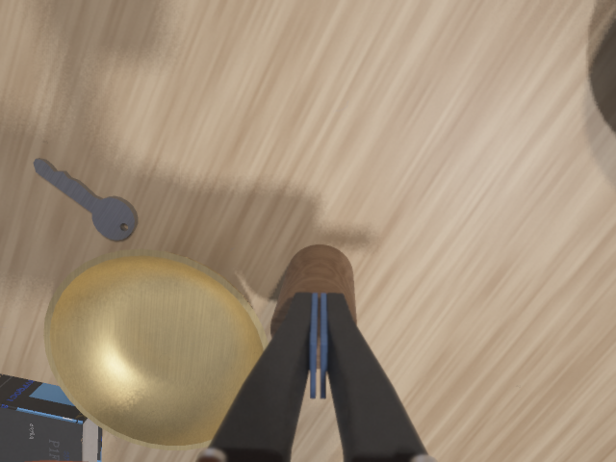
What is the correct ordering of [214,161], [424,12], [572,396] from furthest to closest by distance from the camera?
[572,396], [214,161], [424,12]

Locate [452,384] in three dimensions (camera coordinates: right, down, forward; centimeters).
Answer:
(7.5, 8.0, 21.3)

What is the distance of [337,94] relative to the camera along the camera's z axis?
175 millimetres

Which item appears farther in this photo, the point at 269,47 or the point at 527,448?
the point at 527,448

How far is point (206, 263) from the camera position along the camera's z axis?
0.20 m

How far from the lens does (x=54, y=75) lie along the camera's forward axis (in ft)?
0.59

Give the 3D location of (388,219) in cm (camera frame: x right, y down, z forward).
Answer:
(3.7, -0.5, 19.0)

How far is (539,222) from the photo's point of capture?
0.18 metres

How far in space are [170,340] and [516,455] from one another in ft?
0.64

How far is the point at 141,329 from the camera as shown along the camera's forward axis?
213 mm

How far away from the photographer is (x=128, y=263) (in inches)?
7.46

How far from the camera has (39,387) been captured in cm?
23.0

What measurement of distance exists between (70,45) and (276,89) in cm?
9.1

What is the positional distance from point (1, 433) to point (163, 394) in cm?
8.8

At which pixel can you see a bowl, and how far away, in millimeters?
(151, 346), 216 millimeters

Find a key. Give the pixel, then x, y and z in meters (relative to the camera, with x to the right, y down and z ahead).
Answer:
(101, 208), at (-0.098, -0.011, 0.195)

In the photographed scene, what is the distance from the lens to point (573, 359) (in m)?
0.20

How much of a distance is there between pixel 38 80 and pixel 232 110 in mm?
87

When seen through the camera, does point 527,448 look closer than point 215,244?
No
